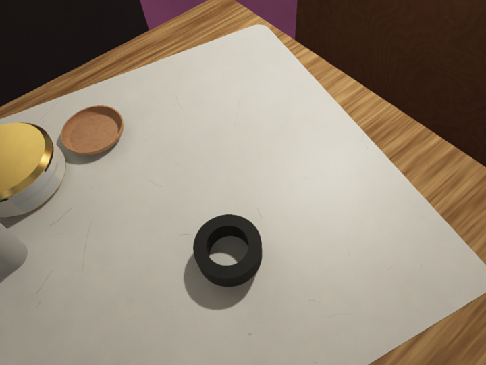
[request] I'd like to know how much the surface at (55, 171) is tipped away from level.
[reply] ~90°
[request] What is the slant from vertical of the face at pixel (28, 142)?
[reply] ~90°
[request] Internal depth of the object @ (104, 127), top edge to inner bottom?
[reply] ~0.3 inches
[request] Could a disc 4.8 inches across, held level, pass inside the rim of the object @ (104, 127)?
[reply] no
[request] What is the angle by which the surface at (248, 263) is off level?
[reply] ~0°
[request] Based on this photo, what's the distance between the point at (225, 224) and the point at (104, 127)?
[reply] ~6.9 inches
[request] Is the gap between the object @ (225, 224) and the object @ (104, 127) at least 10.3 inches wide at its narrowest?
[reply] no
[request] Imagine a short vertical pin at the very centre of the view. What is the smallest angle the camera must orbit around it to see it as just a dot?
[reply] ~33°
